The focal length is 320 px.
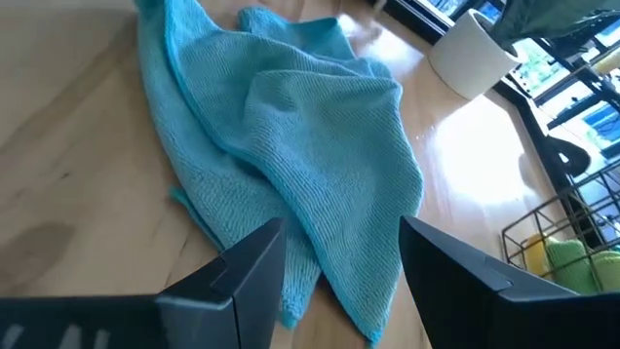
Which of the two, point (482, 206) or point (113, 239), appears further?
point (482, 206)

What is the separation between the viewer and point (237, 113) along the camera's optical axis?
0.198 meters

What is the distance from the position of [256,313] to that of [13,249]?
0.108 meters

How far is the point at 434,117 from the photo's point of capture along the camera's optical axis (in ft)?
1.182

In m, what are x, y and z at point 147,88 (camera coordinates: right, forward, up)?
(-0.092, 0.181, 0.049)

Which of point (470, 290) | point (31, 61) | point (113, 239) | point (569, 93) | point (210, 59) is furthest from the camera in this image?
point (569, 93)

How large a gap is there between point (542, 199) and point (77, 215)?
1.536 feet

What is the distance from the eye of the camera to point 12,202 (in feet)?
0.409

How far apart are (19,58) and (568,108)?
2995 millimetres

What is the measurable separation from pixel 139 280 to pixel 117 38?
0.150 m

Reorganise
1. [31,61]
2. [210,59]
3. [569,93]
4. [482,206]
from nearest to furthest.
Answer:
[31,61] < [210,59] < [482,206] < [569,93]

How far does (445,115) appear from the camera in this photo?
1.240 ft

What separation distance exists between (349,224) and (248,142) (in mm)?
76

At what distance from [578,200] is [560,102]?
2.531 metres

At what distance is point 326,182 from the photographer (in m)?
0.192

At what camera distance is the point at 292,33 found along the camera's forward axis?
293 millimetres

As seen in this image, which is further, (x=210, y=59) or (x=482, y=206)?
(x=482, y=206)

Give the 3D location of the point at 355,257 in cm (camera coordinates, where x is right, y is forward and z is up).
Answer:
(2.6, 18.1, -4.8)

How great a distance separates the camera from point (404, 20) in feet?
1.530

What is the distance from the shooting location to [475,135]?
0.391 m

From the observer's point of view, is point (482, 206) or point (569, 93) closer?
point (482, 206)

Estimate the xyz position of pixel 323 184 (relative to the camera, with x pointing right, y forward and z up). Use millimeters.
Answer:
(8, 189, -6)

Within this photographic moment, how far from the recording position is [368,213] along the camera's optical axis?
200 mm
